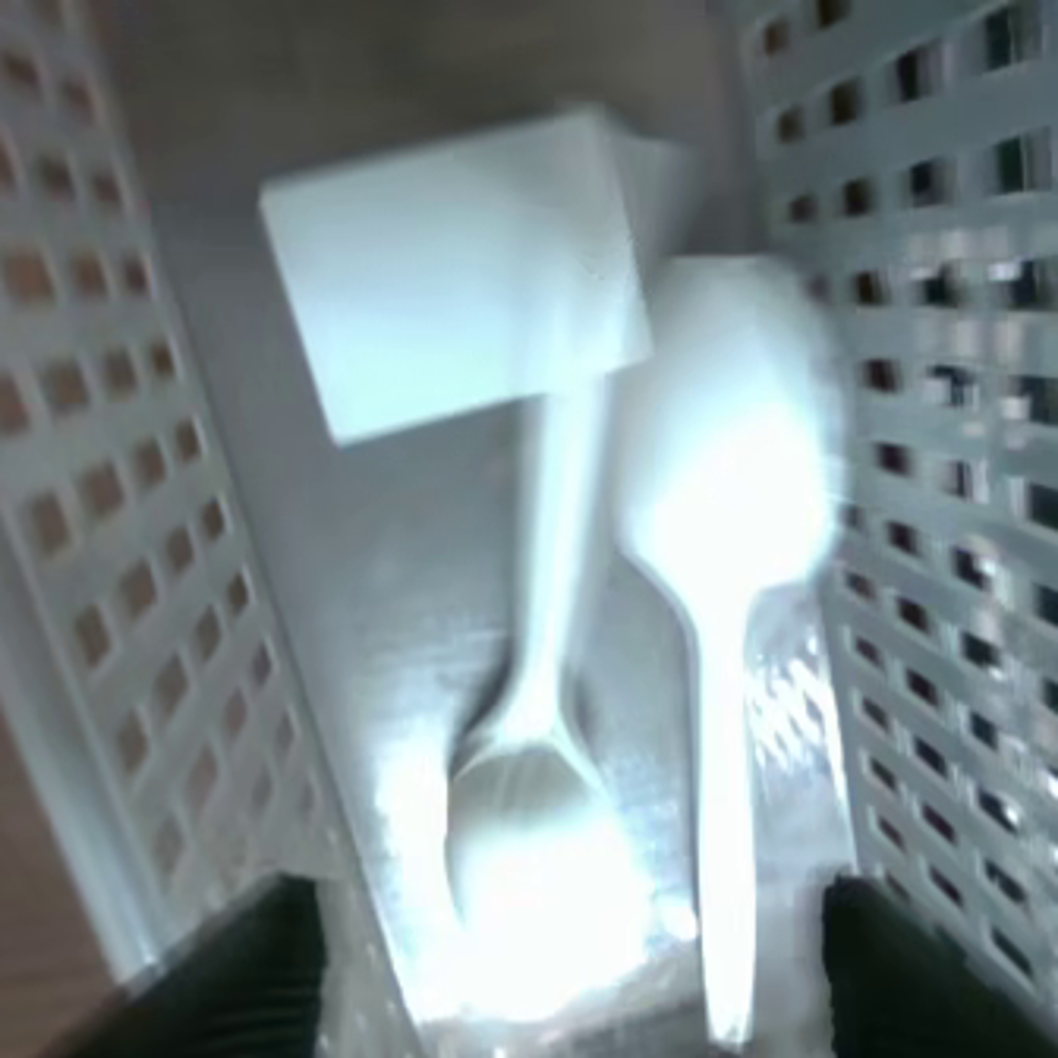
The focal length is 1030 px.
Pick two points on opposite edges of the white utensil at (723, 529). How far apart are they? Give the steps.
Physical size ≈ 15.4 cm
Edges: (703, 979), (736, 259)
Size in pixels = √((736 - 703)² + (979 - 259)²) = 721 px
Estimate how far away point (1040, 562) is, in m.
0.13
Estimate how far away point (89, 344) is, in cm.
13.6
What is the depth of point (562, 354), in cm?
18.9
